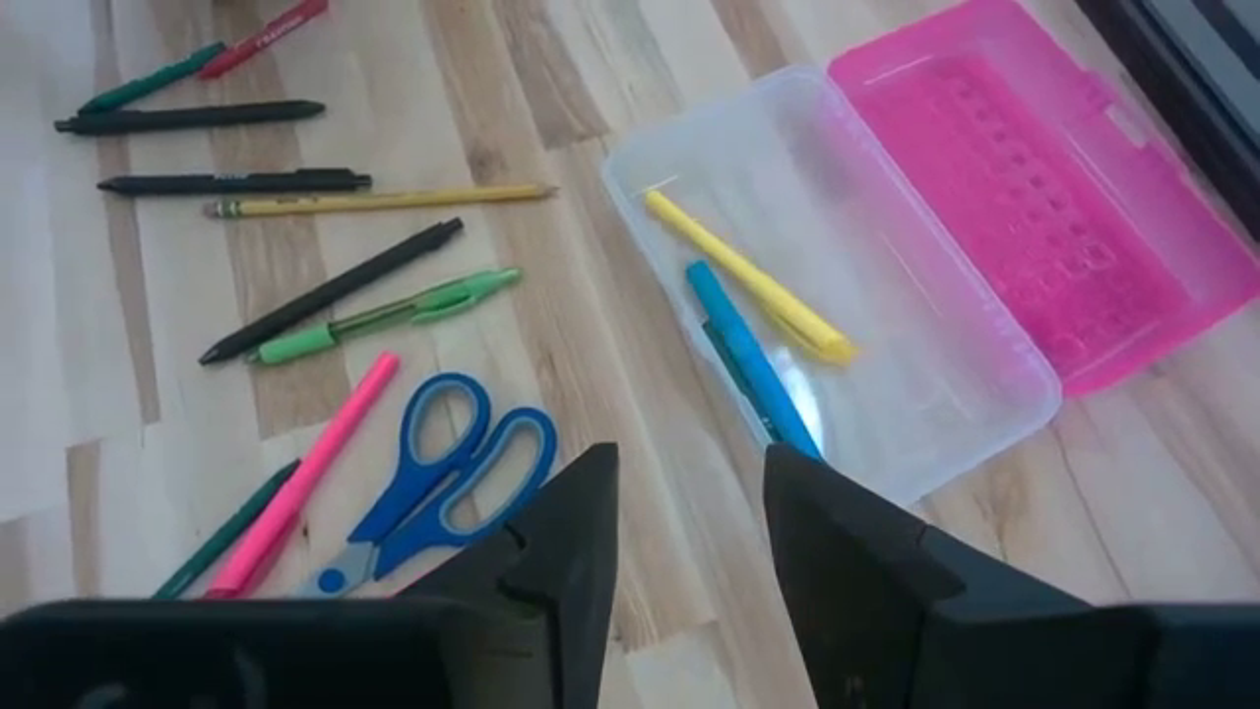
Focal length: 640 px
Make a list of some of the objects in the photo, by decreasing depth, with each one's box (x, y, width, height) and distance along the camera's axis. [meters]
1. dark green pen: [79, 41, 147, 73]; 0.360 m
2. black pen: [55, 100, 270, 36]; 0.354 m
3. plastic pencil box: [602, 0, 658, 504]; 0.346 m
4. black pen: [98, 169, 274, 28]; 0.346 m
5. yellow pencil: [205, 185, 352, 34]; 0.343 m
6. green mechanical pencil: [248, 268, 274, 96]; 0.324 m
7. black pen: [199, 219, 264, 145]; 0.321 m
8. yellow highlighter: [646, 189, 210, 175]; 0.316 m
9. blue marker: [685, 260, 136, 201]; 0.313 m
10. blue scissors: [295, 372, 262, 227]; 0.291 m
11. dark green pen: [152, 461, 147, 140]; 0.289 m
12. pink highlighter: [205, 353, 195, 246]; 0.281 m

